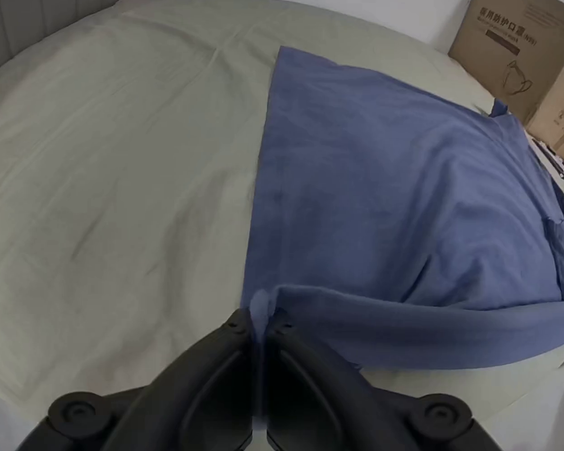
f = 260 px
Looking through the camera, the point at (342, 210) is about 0.19 metres away.
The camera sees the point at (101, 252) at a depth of 0.13 metres.
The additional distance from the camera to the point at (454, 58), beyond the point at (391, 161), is 0.62 metres.
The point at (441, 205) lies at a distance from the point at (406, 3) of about 1.11 metres.
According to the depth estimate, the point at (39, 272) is 0.11 metres from the camera.
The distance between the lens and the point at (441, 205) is 0.20 metres.
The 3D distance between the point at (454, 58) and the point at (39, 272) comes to 1.45 metres.
